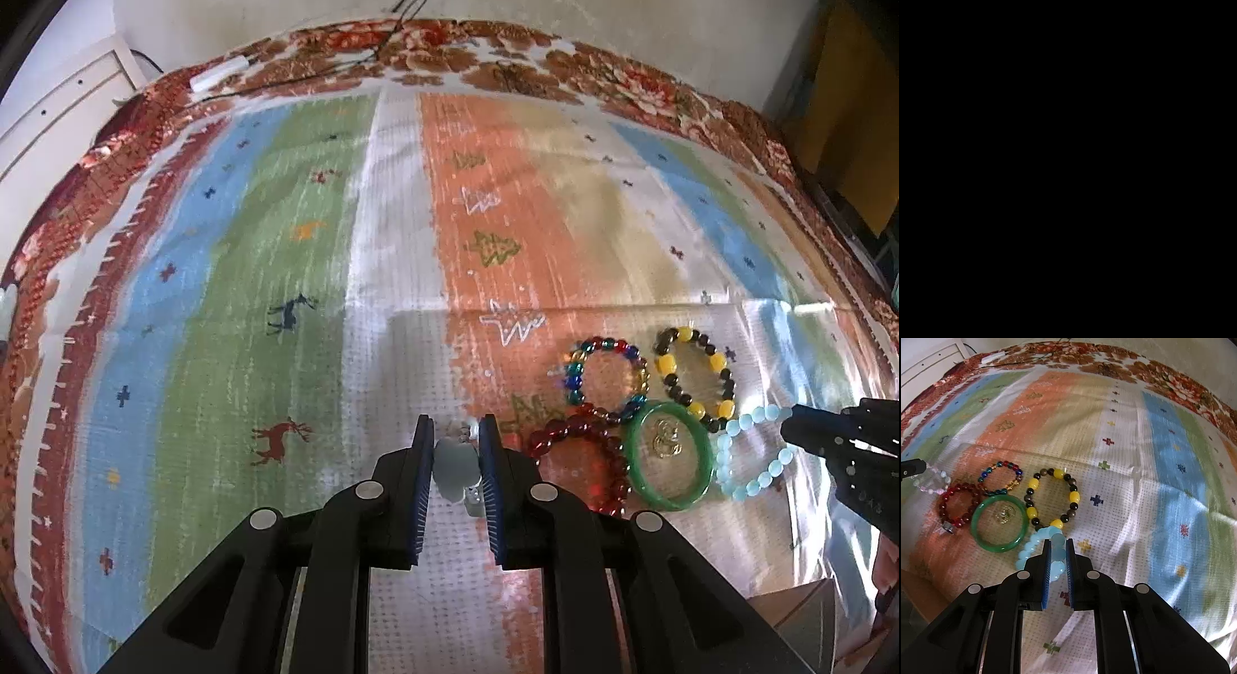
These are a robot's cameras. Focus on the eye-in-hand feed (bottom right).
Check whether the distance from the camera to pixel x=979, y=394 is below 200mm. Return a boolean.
False
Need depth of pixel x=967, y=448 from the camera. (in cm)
Looks like 23.1cm.
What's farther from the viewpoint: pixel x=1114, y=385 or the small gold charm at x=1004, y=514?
It's pixel x=1114, y=385.
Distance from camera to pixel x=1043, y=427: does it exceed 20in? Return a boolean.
False
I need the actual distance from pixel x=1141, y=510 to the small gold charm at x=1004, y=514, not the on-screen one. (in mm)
Straight line: 173mm.
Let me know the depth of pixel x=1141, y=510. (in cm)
I'd say 19.1cm.
